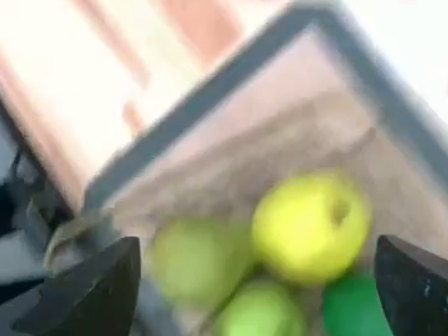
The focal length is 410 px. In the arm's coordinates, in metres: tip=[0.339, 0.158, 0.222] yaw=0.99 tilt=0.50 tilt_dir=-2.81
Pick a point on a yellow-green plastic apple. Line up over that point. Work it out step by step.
Yellow-green plastic apple: pixel (311, 220)
Where the gripper would land: (337, 198)
Offset right in the picture ≈ -0.015 m
Offset up in the picture ≈ -0.014 m
Picture right, in the arm's axes = (cos(yaw), sin(yaw)) = (cos(0.99), sin(0.99)) = (0.549, 0.836)
Picture up, in the arm's axes = (-sin(yaw), cos(yaw)) = (-0.836, 0.549)
Move = offset right × picture right + offset up × picture up = -0.015 × (0.549, 0.836) + (-0.014) × (-0.836, 0.549) = (0.003, -0.020) m
New position = tip + move = (0.339, 0.158) + (0.003, -0.020) = (0.342, 0.138) m
Length of the move = √(0.003² + (-0.020)²) = 0.02022 m
Lined up before the move (within 0.02 m)? 0.02022 ≥ 0.02, so no
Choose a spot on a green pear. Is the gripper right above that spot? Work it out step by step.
Green pear: pixel (203, 253)
Where the gripper would land: (337, 198)
Offset right in the picture ≈ -0.089 m
Offset up in the picture ≈ -0.042 m
Picture right, in the arm's axes = (cos(yaw), sin(yaw)) = (cos(0.99), sin(0.99)) = (0.549, 0.836)
Picture up, in the arm's axes = (-sin(yaw), cos(yaw)) = (-0.836, 0.549)
Move = offset right × picture right + offset up × picture up = -0.089 × (0.549, 0.836) + (-0.042) × (-0.836, 0.549) = (-0.014, -0.097) m
New position = tip + move = (0.339, 0.158) + (-0.014, -0.097) = (0.325, 0.061) m
Length of the move = √((-0.014)² + (-0.097)²) = 0.098 m
Lined up (within 0.02 m)? 0.098 ≥ 0.02, so no
